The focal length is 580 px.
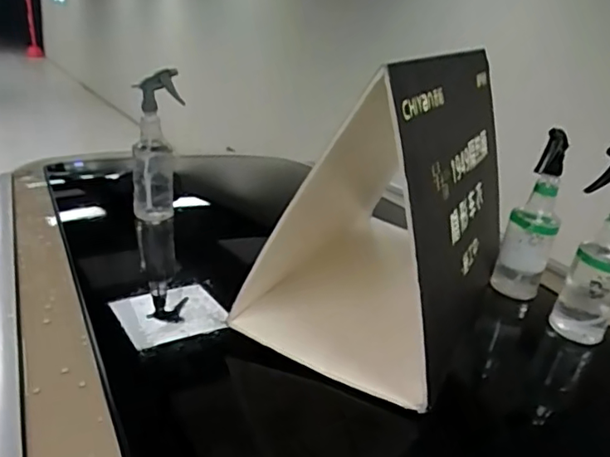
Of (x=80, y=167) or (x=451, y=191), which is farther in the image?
(x=80, y=167)

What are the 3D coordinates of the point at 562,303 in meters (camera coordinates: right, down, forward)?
(0.451, 0.132, 1.020)

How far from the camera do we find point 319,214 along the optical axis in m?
0.78

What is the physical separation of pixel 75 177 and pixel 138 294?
0.42 meters

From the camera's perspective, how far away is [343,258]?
4.105 feet

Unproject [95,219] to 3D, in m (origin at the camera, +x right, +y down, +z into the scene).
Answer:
(-0.737, -0.032, 2.023)

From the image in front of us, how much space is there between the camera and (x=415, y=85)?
28.00 inches

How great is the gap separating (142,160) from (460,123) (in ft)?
2.14

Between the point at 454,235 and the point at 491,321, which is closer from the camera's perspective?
the point at 454,235

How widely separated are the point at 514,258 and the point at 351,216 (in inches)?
12.80

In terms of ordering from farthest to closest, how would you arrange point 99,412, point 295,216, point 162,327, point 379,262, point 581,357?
point 162,327 > point 379,262 > point 581,357 > point 295,216 > point 99,412

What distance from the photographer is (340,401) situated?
2.690 ft

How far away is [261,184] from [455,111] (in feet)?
3.82

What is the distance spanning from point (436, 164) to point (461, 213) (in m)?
0.15

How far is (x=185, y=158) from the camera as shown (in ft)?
5.90

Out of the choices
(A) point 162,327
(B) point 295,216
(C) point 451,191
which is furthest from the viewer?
(A) point 162,327

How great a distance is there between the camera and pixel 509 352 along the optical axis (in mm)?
1124

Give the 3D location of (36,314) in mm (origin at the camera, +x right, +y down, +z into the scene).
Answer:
(-402, 129, 857)

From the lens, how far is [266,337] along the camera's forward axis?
0.84 meters

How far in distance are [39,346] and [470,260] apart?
2.208ft

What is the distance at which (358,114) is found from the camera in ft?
2.20

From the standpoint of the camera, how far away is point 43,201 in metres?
1.91

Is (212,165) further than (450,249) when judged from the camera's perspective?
Yes
